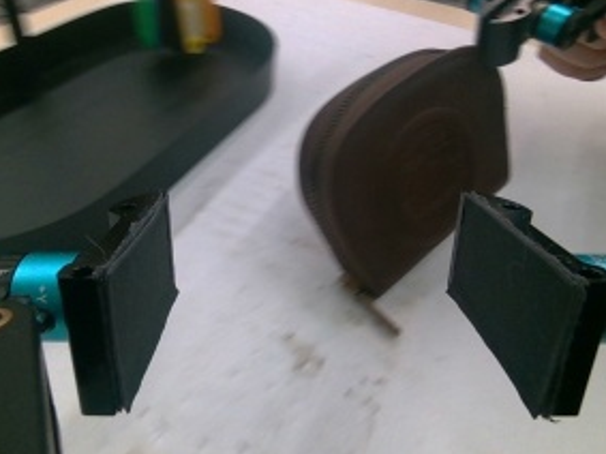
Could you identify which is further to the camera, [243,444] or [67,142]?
[67,142]

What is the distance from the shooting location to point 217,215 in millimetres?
248

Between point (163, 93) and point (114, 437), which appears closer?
point (114, 437)

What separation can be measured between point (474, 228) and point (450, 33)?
414 mm

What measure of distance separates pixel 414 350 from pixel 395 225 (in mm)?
54

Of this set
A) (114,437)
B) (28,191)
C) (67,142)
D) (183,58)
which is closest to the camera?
(114,437)

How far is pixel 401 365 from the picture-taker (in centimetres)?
19.8

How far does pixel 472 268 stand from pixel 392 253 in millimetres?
110

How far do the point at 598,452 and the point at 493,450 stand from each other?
0.04 metres

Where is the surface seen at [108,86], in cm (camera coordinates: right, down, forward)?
(-14.2, -10.2, 32.6)

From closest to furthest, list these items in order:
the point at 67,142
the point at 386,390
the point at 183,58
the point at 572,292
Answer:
the point at 572,292, the point at 386,390, the point at 67,142, the point at 183,58

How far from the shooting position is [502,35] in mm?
190

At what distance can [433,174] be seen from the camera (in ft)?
0.71

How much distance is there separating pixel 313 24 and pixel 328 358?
0.35m

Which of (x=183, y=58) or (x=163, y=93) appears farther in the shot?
(x=183, y=58)

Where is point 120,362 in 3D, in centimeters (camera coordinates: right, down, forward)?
(-3.1, 2.3, 7.6)

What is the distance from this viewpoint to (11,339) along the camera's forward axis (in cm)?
6.1

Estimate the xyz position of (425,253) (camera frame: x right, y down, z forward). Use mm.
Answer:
(59, 13, 233)

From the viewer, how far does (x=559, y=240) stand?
10.39 inches

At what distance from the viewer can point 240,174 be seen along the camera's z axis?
10.78 inches

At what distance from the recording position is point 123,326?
78 millimetres

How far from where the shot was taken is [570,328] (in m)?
0.07

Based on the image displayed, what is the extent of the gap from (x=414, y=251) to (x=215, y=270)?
9.5 centimetres
